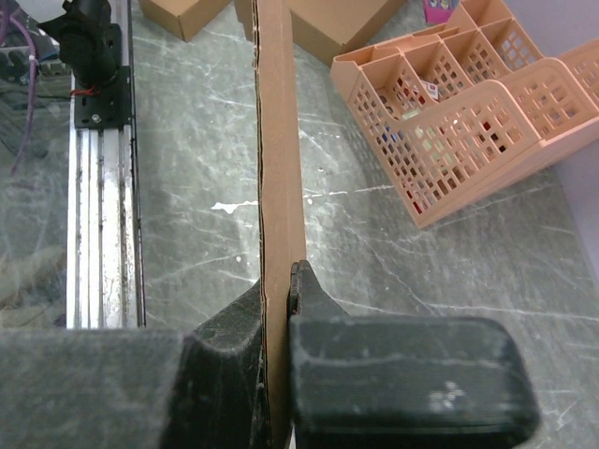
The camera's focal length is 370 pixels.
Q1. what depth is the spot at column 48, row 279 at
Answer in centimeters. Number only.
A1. 49.5

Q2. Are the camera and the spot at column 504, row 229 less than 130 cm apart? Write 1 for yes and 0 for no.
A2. 1

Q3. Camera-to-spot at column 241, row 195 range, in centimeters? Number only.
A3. 57.0

